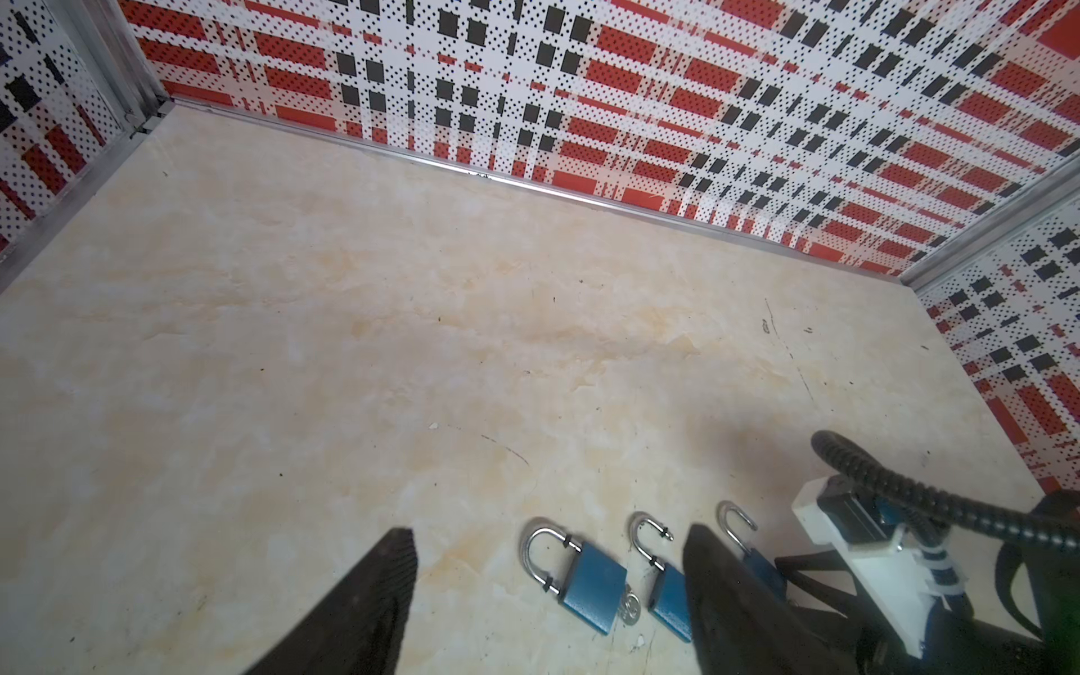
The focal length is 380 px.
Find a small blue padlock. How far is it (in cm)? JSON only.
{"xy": [594, 592], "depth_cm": 27.7}
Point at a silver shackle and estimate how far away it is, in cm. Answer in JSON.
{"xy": [643, 518], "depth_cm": 32.9}
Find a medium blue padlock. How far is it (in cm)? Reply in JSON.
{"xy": [669, 608], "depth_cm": 28.8}
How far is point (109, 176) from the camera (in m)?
0.355
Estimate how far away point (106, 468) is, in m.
0.249
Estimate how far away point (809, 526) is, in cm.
25.5
